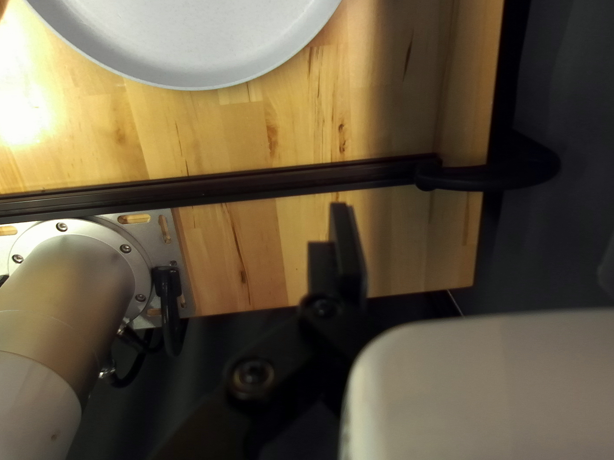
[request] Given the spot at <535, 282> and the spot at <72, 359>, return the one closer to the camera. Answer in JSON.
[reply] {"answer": "spot at <72, 359>"}
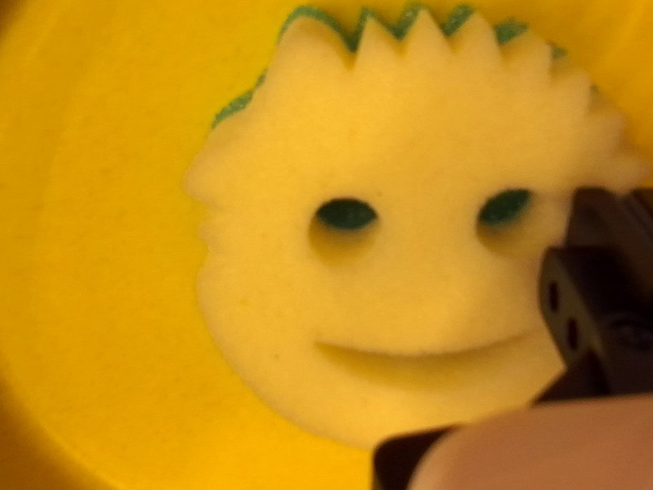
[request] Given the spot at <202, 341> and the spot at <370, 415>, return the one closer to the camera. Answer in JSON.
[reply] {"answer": "spot at <370, 415>"}
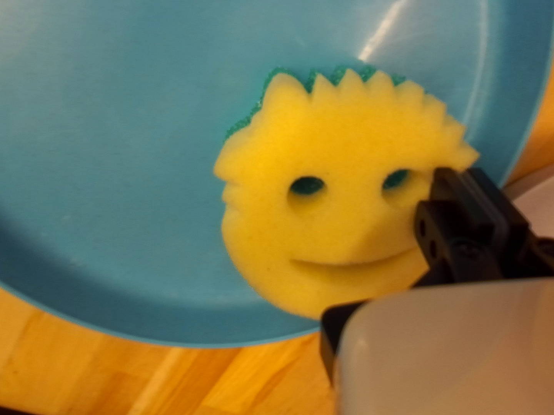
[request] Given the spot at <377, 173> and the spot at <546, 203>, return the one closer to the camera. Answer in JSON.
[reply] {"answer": "spot at <377, 173>"}
